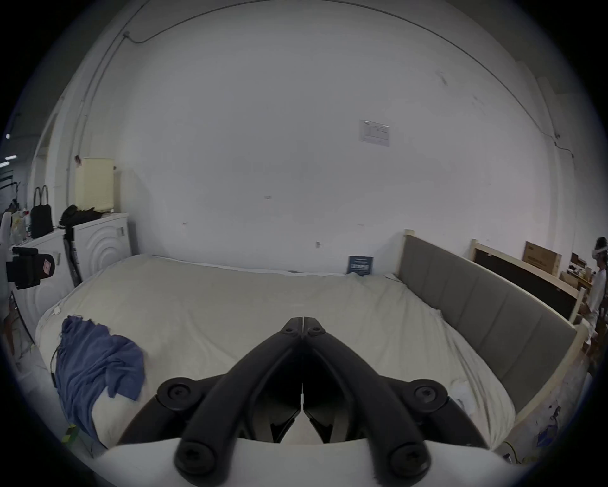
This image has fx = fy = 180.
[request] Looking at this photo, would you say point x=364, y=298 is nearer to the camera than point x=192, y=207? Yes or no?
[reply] yes
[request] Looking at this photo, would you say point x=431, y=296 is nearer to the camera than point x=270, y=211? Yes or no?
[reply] yes
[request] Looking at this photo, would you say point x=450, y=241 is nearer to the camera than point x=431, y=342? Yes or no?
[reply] no
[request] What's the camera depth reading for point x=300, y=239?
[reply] ~115.4 centimetres
